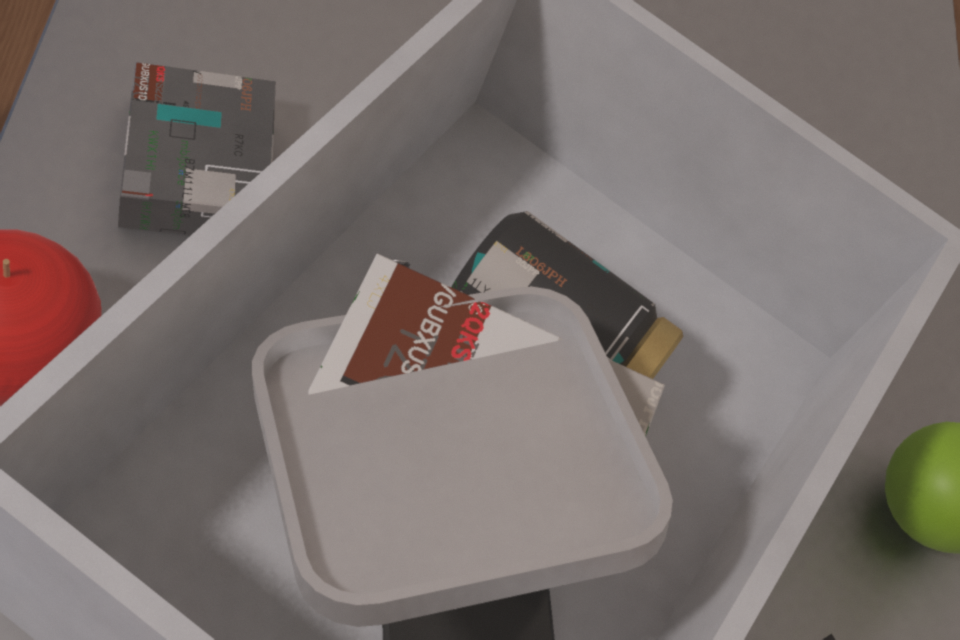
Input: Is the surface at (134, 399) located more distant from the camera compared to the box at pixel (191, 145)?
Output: No
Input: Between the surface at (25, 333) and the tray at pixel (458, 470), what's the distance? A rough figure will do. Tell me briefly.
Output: Around 19 cm, point to point.
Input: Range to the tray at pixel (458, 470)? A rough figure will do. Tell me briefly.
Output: Roughly 51 cm from the viewpoint.
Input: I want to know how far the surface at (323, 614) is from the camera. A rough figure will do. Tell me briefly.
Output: Roughly 47 cm.
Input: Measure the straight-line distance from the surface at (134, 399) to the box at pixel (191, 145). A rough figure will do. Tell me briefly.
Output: It's about 15 cm.
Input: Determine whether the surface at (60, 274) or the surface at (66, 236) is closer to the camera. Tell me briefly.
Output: the surface at (60, 274)
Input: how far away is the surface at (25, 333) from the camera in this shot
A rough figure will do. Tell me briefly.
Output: That's 55 cm.
